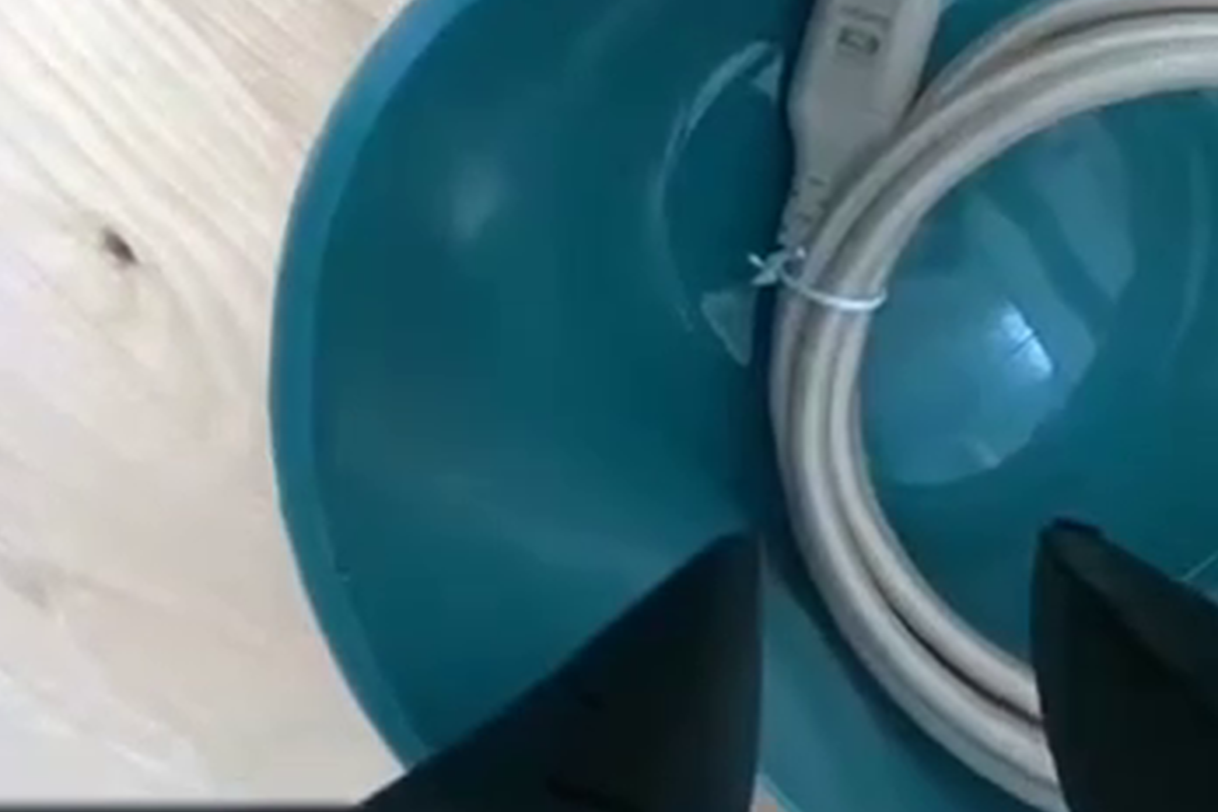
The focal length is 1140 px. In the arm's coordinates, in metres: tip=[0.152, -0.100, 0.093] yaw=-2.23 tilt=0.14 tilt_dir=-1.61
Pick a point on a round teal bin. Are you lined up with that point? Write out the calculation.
Round teal bin: at (1202, 358)
Going straight down, the gripper lands at: (787, 346)
Offset right in the picture ≈ 0.080 m
Offset up in the picture ≈ -0.007 m
Picture right, in the arm's axes = (cos(yaw), sin(yaw)) = (cos(-2.23), sin(-2.23)) = (-0.612, -0.790)
Picture up, in the arm's axes = (-sin(yaw), cos(yaw)) = (0.790, -0.612)
Move = offset right · picture right + offset up · picture up = 0.080 · (-0.612, -0.790) + (-0.007) · (0.790, -0.612) = (-0.054, -0.059) m
Target = tip + move = (0.152, -0.100) + (-0.054, -0.059) = (0.098, -0.159) m
Distance to move = √((-0.054)² + (-0.059)²) = 0.080 m
Lined up (within 0.02 m)? 0.080 ≥ 0.02, so no
